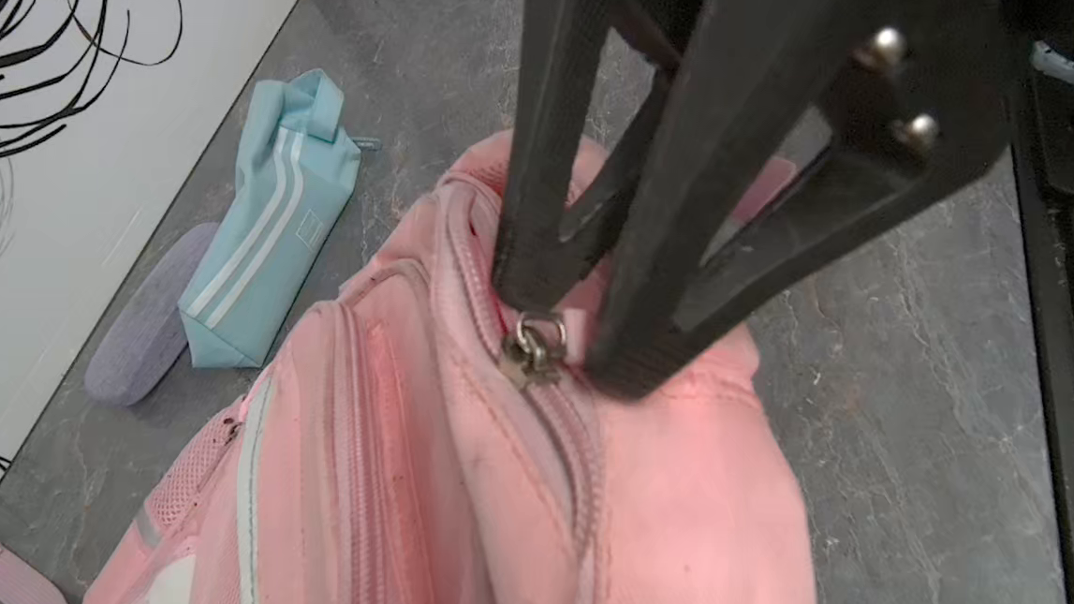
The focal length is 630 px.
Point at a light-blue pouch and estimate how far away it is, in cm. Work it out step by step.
Location: (295, 156)
Endpoints: (223, 366), (325, 75)
Span in the image = sqrt((325 - 223)^2 + (366 - 75)^2) = 308 px
Physical span: about 23.2 cm
Depth = focal length * physical span / span in the image = 630 * 23.2 / 308 = 47.5 cm
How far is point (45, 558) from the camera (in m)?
0.455
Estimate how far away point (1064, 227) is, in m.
0.321
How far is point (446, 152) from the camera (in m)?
0.527
